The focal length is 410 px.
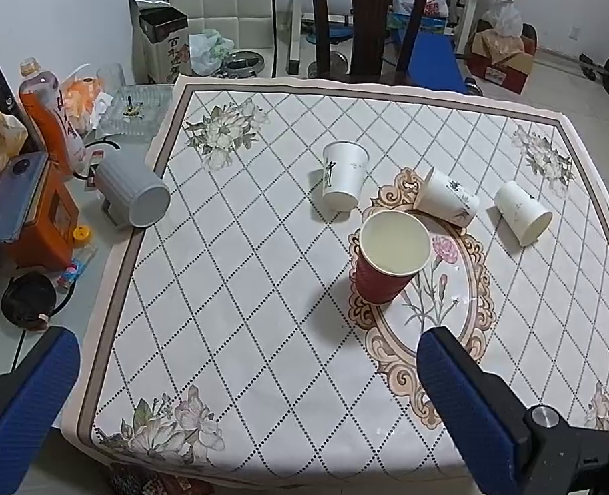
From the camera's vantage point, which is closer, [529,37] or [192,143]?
[192,143]

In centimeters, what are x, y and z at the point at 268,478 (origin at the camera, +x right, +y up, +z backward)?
(-3.4, -28.0, -43.8)

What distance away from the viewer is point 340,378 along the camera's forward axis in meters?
0.490

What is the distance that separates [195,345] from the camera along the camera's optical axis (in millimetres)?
499

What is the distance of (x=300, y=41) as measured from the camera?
221.2 cm

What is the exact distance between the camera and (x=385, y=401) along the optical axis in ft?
1.563

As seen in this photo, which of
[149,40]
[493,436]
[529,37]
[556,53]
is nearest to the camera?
[493,436]

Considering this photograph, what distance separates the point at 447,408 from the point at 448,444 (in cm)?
42.7

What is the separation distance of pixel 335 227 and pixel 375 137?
0.728 ft

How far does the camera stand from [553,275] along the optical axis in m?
0.587

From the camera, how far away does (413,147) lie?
2.362 feet

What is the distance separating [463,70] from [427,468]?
229.8 cm

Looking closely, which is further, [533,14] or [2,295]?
[533,14]

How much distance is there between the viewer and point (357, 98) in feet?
2.591

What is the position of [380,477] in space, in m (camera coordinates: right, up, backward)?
(0.101, -0.282, -0.441)

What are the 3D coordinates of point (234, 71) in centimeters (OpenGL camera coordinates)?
(-23.4, 61.3, -131.6)

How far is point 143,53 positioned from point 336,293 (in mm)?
1044

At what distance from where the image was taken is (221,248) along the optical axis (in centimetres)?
58.0

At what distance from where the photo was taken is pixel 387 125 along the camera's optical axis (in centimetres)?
74.9

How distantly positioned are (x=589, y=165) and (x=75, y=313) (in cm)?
102.1

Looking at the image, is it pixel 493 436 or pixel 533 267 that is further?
pixel 533 267

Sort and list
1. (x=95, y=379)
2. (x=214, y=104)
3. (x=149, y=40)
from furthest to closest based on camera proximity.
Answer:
(x=149, y=40)
(x=214, y=104)
(x=95, y=379)

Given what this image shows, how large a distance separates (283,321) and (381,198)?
0.259 metres
